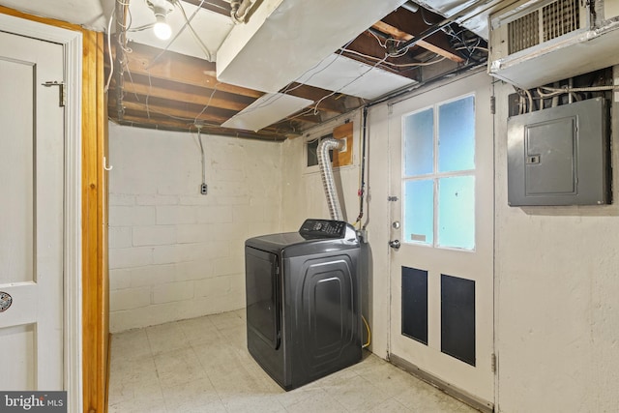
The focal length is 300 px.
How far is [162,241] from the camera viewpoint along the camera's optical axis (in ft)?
11.4

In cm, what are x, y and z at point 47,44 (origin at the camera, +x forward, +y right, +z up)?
(134, -119, 74)

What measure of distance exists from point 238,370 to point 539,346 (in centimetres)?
213

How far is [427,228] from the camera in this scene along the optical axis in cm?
228

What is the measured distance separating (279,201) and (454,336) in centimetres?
276

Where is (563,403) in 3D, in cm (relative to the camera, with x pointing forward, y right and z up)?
(159, 136, -106)

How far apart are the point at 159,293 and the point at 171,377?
1316 millimetres

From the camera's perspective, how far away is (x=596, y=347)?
149cm

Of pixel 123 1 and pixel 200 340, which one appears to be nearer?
pixel 123 1

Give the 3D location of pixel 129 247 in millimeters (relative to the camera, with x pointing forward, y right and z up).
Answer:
(3305, -2015, -454)

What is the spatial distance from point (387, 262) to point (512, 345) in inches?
40.3

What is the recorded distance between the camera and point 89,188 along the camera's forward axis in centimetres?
141

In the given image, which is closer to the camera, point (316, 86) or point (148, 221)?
point (316, 86)

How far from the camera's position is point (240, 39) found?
1575mm

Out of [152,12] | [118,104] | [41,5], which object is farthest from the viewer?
[118,104]

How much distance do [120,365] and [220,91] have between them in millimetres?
2506

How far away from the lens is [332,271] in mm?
2408

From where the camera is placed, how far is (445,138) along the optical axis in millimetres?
2178

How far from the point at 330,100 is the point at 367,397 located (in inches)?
98.7

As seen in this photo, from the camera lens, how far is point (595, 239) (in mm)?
1492

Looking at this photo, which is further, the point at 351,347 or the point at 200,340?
the point at 200,340

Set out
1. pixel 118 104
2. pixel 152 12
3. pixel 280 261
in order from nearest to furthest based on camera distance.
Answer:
pixel 152 12
pixel 280 261
pixel 118 104

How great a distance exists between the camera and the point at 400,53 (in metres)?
1.95
